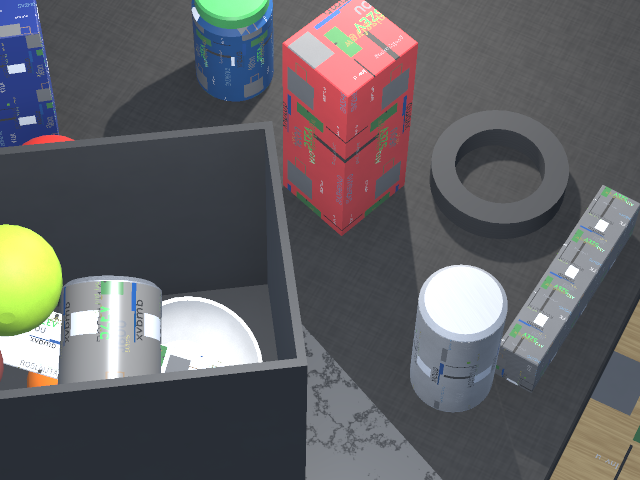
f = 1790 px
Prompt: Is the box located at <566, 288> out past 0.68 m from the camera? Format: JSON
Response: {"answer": true}

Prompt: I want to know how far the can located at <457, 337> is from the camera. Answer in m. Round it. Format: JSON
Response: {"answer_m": 1.3}

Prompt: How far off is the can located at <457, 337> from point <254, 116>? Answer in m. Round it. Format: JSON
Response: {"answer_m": 0.3}

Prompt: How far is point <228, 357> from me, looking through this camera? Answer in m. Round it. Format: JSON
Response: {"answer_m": 1.4}

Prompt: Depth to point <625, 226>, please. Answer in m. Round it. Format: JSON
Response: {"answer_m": 1.4}

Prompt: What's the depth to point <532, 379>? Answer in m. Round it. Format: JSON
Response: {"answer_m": 1.4}

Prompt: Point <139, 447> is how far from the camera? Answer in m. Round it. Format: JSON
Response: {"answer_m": 1.2}

